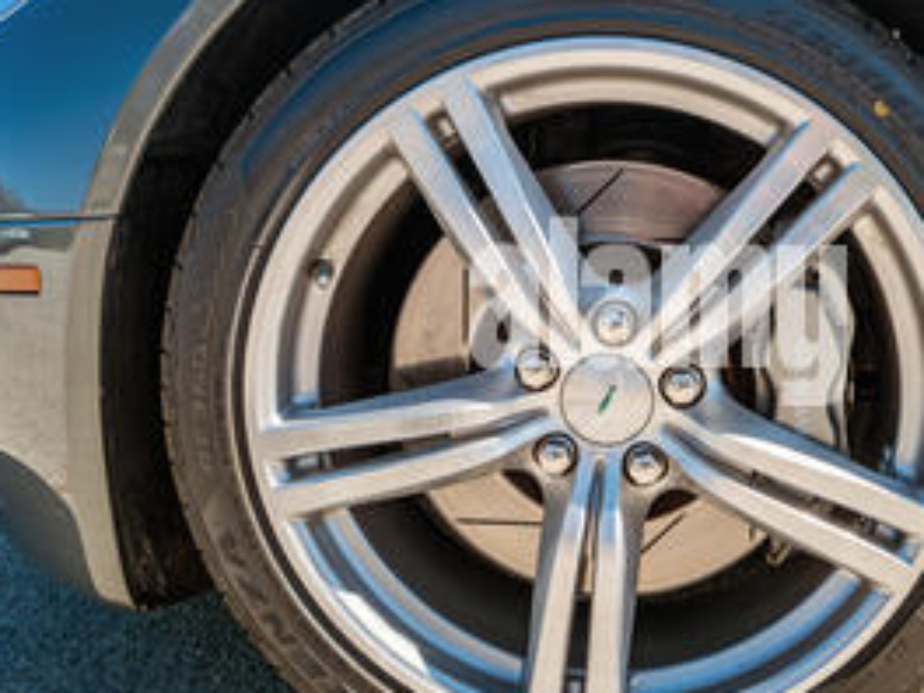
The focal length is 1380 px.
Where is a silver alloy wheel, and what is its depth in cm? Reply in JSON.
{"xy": [607, 411], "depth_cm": 102.3}
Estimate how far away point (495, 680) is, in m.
1.038
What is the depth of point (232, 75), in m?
1.085
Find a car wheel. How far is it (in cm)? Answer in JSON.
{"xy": [593, 404], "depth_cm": 102.2}
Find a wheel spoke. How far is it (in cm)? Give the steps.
Position in the image: (407, 474)
Edge pixels: (278, 502), (551, 428)
Span in the image = √((551 - 278)² + (502 - 428)²) = 283 px
Physical span ≈ 21.1 cm
Depth = focal length × physical span / span in the image = 1380 × 21.1 / 283 = 102.9 cm
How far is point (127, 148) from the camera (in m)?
1.033
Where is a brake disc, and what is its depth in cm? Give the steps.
Position in the image: (467, 309)
Edge pixels: (554, 169), (642, 593)
Span in the image = √((642 - 554)² + (593 - 169)²) = 433 px
Physical span ≈ 36.6 cm
Depth = focal length × physical span / span in the image = 1380 × 36.6 / 433 = 116.6 cm
